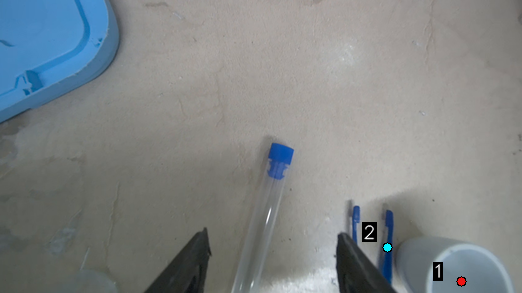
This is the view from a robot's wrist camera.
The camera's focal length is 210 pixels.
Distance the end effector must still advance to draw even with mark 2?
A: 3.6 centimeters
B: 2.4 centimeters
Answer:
B: 2.4 centimeters
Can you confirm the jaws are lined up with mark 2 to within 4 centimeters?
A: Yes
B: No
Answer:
B: No
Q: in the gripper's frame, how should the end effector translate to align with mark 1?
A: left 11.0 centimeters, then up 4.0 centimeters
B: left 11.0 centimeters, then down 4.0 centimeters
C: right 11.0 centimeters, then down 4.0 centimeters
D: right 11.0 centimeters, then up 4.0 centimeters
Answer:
C: right 11.0 centimeters, then down 4.0 centimeters
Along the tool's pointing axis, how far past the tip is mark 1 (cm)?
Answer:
0.6 centimeters
